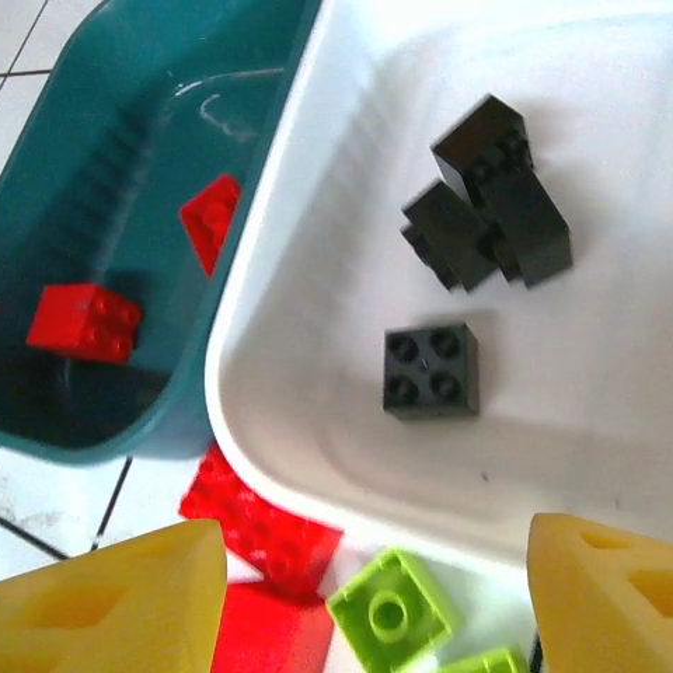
Which item is farther from the fingertips of the robot's gripper, the white container seen at column 642, row 140 or the teal container seen at column 97, row 156? teal container
Picture-wise, is the green lego seen at column 393, row 610 up or down from the teal container seen at column 97, row 156? down
Suppose the teal container seen at column 97, row 156 doesn't move. Would the green lego seen at column 393, row 610 have to travel farther from the camera or closer to the camera to reach it? farther
